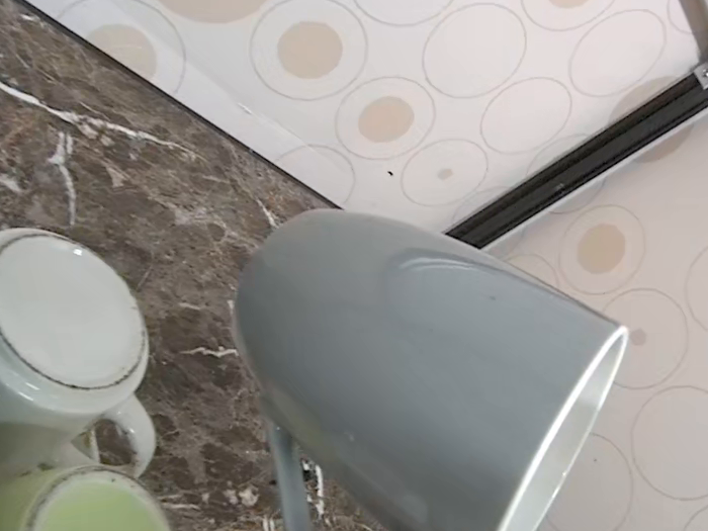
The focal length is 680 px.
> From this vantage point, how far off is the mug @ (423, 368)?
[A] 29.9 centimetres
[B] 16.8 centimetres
[B] 16.8 centimetres
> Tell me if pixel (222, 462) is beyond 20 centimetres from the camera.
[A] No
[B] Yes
[B] Yes
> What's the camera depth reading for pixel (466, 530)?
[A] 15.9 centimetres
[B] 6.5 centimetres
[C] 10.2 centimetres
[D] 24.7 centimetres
[A] 15.9 centimetres
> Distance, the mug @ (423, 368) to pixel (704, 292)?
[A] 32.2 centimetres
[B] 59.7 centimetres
[B] 59.7 centimetres
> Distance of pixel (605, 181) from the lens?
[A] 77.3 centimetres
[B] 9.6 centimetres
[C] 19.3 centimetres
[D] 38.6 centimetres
[A] 77.3 centimetres
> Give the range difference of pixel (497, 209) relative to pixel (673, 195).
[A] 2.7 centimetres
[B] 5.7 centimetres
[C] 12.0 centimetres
[C] 12.0 centimetres
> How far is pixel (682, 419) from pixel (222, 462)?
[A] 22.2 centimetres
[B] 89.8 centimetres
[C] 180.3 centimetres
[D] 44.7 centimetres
[D] 44.7 centimetres
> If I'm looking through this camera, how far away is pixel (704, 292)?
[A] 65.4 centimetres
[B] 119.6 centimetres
[A] 65.4 centimetres
